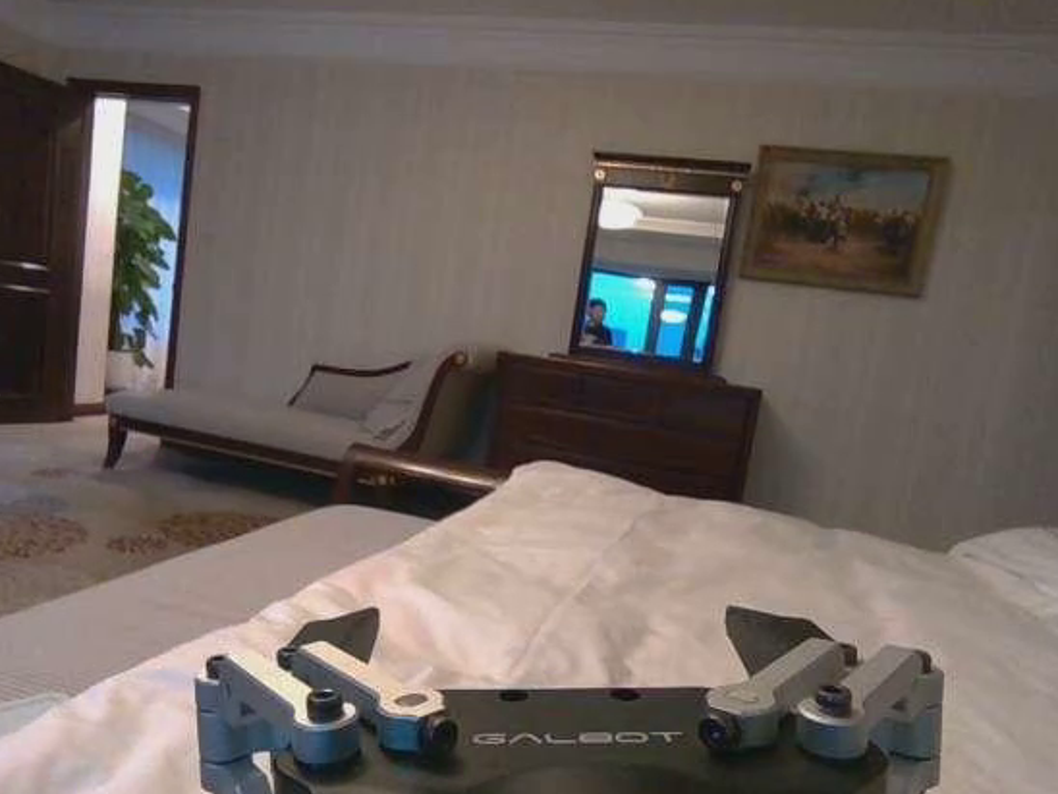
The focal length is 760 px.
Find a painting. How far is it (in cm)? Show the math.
Location: (844, 219)
Edge pixels: (748, 207), (934, 228)
Size in pixels = sqrt((934 - 748)^2 + (228 - 207)^2) = 187 px
True size: about 78.5 cm
Distance = focal length * true size / size in pixels = 760 * 78.5 / 187 = 319.0 cm
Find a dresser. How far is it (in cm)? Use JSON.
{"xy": [626, 424], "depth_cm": 321.0}
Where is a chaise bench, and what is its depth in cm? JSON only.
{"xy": [278, 424], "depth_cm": 345.9}
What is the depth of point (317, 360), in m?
4.056
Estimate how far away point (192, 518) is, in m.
3.052
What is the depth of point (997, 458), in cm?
326.4
